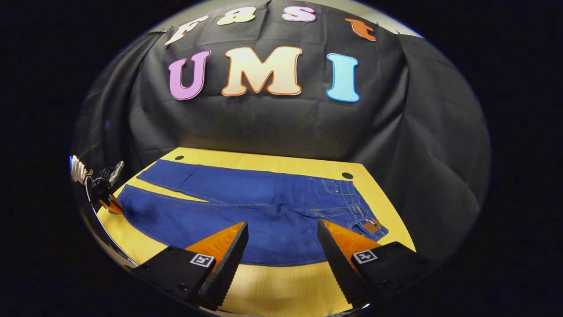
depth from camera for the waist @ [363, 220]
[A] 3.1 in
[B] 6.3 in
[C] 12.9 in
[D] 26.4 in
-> C
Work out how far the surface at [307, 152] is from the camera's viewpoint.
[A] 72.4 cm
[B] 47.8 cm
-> A
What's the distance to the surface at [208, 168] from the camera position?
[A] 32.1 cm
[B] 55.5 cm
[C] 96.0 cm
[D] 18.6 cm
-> B
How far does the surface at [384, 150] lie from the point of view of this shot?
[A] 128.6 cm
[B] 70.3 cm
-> B
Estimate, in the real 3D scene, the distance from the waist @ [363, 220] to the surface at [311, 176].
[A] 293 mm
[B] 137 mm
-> A
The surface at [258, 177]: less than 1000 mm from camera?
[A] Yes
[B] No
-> A
